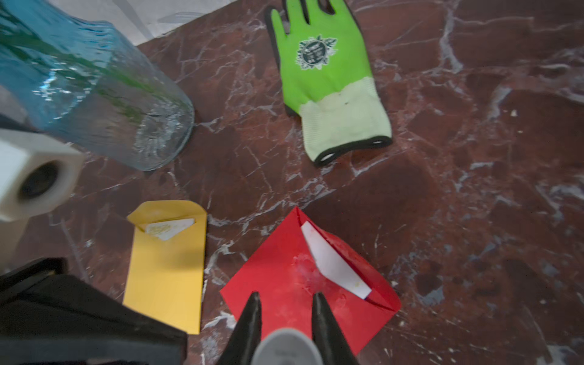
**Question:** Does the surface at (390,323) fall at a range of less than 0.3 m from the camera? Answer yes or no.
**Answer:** yes

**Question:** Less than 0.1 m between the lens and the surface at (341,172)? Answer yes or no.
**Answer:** no

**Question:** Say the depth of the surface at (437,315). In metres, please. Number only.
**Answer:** 0.145

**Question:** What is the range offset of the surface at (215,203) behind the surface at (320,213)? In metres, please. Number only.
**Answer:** 0.043

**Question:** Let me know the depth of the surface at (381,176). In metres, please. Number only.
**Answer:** 0.185

